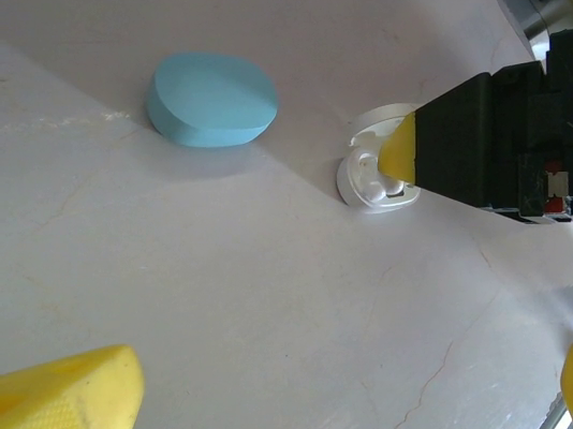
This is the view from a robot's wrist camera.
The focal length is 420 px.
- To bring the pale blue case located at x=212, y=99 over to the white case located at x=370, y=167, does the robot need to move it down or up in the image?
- Down.
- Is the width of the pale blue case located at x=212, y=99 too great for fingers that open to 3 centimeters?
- Yes.
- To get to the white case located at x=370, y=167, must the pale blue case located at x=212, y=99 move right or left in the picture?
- Right.
